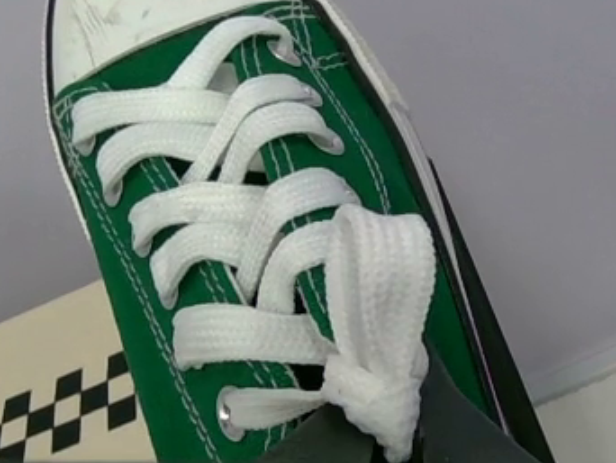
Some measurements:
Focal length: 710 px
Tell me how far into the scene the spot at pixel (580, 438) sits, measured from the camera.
0.626 m
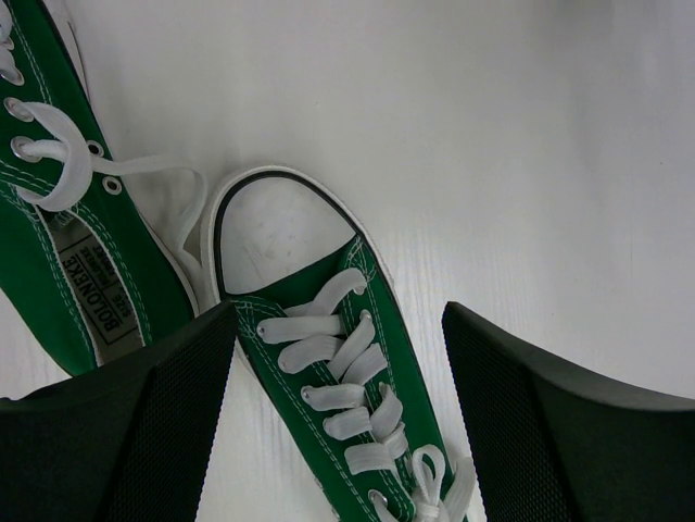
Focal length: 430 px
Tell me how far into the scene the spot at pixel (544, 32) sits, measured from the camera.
0.289 m
